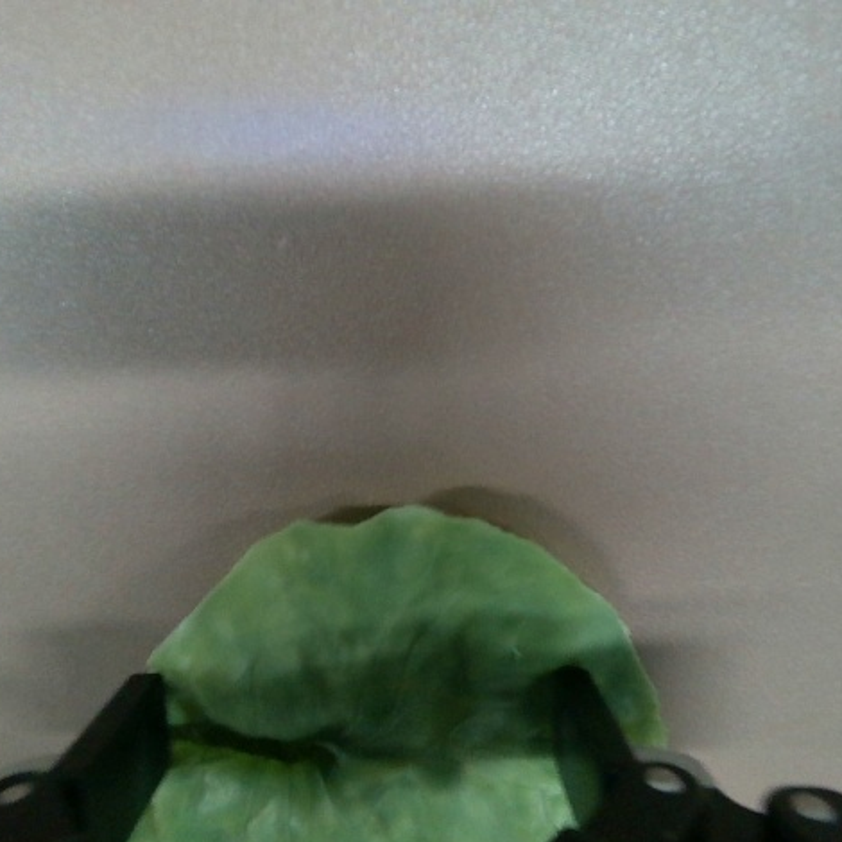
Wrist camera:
how far from the leaf @ 402,710 are the gripper tips right now
[centimeters]
2.9 cm
